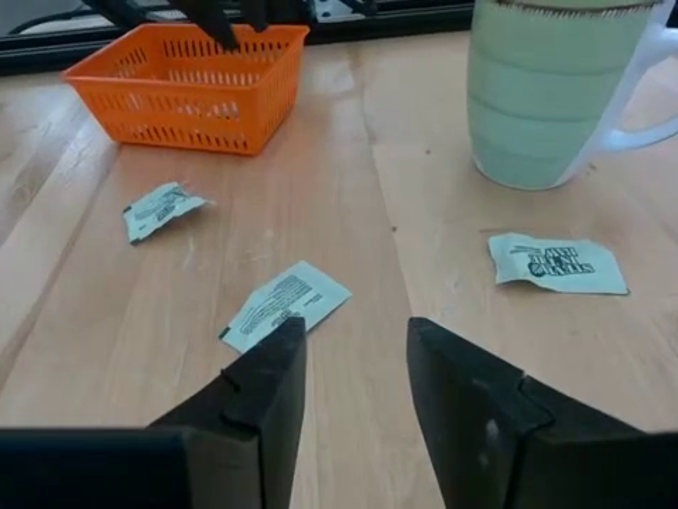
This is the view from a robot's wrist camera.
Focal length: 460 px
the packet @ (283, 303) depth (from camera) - 219mm
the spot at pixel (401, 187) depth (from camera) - 288mm
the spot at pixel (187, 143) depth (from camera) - 327mm
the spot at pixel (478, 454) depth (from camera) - 72mm
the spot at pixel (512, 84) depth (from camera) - 232mm
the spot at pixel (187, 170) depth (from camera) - 314mm
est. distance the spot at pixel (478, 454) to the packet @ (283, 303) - 154mm
